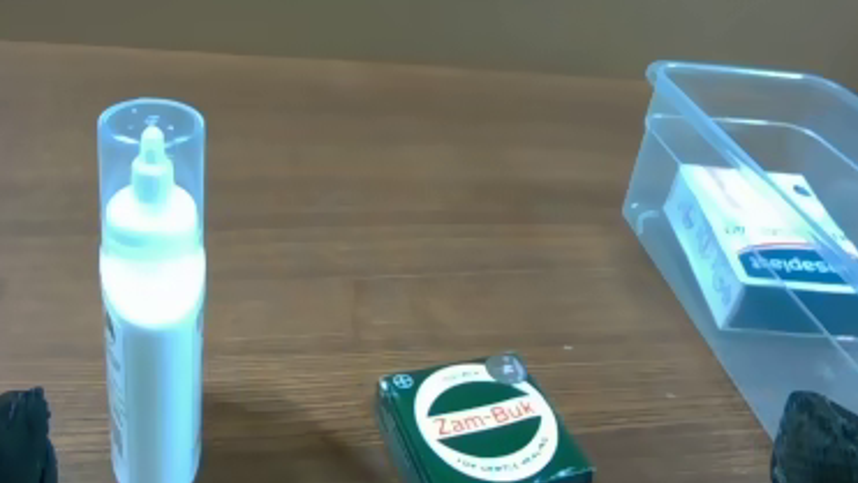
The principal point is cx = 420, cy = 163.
1. what's the x/y/z offset of the white calamine lotion bottle from the fingertips in cm? camera axes: x forward, y right, z up
[11.1, -7.3, 4.3]
